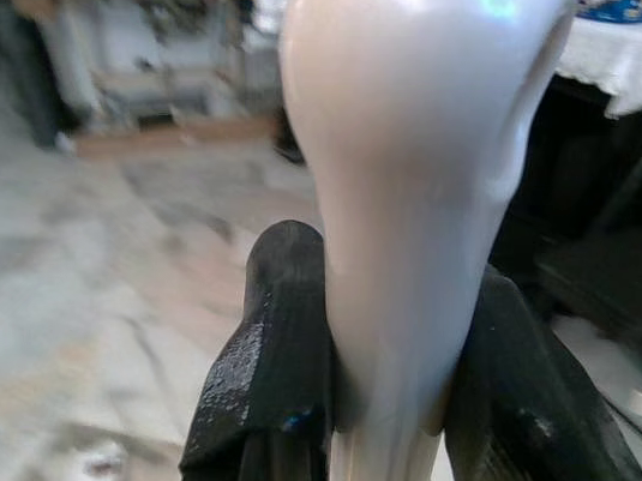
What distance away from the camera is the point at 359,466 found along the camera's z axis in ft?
0.277

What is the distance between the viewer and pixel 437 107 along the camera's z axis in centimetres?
5.8

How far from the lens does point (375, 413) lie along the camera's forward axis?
7.3 centimetres

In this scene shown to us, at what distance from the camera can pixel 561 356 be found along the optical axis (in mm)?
64

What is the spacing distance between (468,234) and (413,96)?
18 mm

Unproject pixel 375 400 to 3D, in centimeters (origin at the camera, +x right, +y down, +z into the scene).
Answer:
(0.8, 2.3, 7.1)

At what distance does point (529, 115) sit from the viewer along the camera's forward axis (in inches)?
2.63

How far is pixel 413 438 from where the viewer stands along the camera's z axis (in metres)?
0.078

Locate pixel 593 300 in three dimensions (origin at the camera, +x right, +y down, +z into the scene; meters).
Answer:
(0.486, 0.107, 0.844)

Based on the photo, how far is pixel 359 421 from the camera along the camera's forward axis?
75 millimetres

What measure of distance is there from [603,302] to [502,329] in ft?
2.967

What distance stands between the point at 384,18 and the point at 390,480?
0.076 metres

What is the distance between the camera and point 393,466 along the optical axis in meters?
0.083

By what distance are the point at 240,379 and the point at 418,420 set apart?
0.030 metres

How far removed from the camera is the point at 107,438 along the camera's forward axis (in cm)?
106.1

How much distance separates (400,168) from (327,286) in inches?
0.73

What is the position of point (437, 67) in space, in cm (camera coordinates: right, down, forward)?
(1.4, -2.0, 5.6)

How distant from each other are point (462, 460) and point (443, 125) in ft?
0.158
